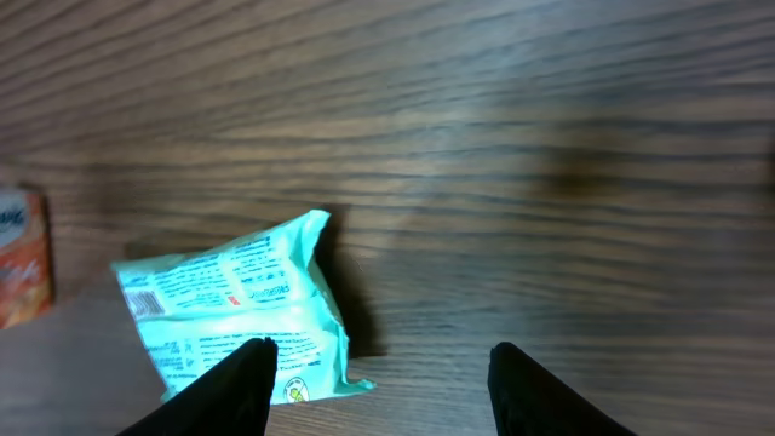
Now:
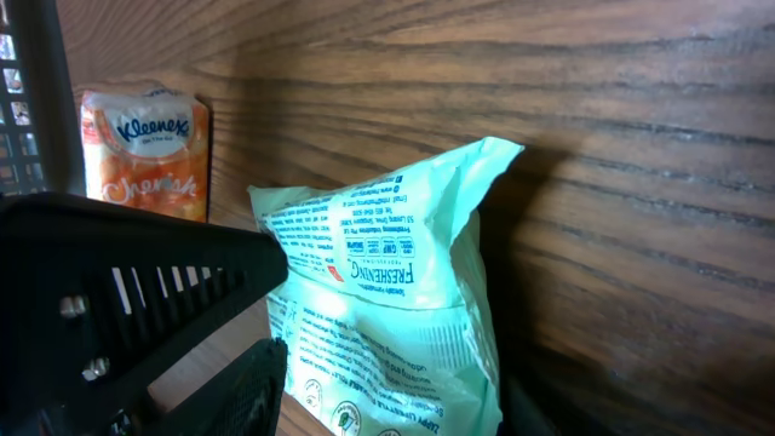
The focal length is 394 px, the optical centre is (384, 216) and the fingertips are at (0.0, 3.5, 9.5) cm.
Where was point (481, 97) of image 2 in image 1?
[292, 166]
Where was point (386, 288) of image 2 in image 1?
[274, 298]
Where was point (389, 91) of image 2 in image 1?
[231, 167]
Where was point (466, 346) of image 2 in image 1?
[325, 313]
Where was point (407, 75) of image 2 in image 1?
[242, 156]
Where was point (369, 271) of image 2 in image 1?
[261, 292]
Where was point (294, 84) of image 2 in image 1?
[145, 166]
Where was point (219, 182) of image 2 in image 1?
[66, 260]
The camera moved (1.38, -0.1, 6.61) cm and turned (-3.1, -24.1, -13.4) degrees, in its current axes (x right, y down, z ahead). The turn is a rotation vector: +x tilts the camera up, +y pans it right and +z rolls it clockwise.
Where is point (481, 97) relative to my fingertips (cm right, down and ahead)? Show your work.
Match in image 1: (292, 166)
Lens distortion: small
Without the rotation = (292, 166) rotated by (3.1, 24.1, 13.4) degrees = (476, 144)
Parallax in y = 144 - 97 = 47 px
Pixels from centre = 144 - 216 = -72 px
Depth = (focal length * move down - pixels from centre * move ahead) / parallax = (394 * (-0.1) - (-72) * 6.61) / 47 = (-39.4 - (-475.92)) / 47 = 436.52 / 47 = 9.3 cm
Right of the camera = (x - centre x) * depth / focal length = (481 - 384) * 9.3 / 394 = 2.3 cm
Down from the camera = (y - centre y) * depth / focal length = (97 - 216) * 9.3 / 394 = -2.8 cm
From the fingertips = (right, down, depth) - fingertips = (2.3, -2.8, 9.3) - (0.0, 3.5, 9.5) = (2.3, -6.3, -0.2) cm
Between the fingers? no
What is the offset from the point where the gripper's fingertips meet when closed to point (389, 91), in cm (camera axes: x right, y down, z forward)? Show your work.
Match in image 1: (231, 167)
Lens distortion: small
Without the rotation = (231, 167) rotated by (3.1, 24.1, 13.4) degrees = (419, 135)
Parallax in y = 135 - 91 = 44 px
Pixels from centre = 135 - 216 = -81 px
Depth = (focal length * move down - pixels from centre * move ahead) / parallax = (394 * (-0.1) - (-81) * 6.61) / 44 = (-39.4 - (-535.41)) / 44 = 496.01 / 44 = 11.3 cm
Right of the camera = (x - centre x) * depth / focal length = (389 - 384) * 11.3 / 394 = 0.1 cm
Down from the camera = (y - centre y) * depth / focal length = (91 - 216) * 11.3 / 394 = -3.6 cm
From the fingertips = (right, down, depth) - fingertips = (0.1, -3.6, 11.3) - (0.0, 3.5, 9.5) = (0.1, -7.1, 1.8) cm
Between the fingers? no
